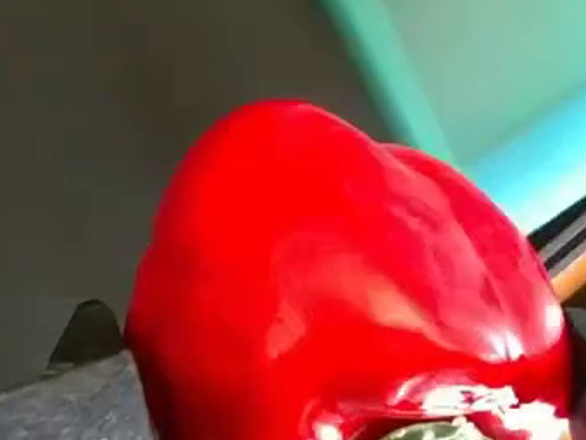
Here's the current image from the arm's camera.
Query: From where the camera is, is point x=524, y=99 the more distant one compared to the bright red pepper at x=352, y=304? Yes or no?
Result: yes
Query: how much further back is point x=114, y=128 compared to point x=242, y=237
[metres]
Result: 0.154
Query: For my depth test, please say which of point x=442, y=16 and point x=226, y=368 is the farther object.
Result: point x=442, y=16
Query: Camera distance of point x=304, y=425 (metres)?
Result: 0.074
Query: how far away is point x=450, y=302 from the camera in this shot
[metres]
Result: 0.077
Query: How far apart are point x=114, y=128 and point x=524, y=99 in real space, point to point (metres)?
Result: 0.176
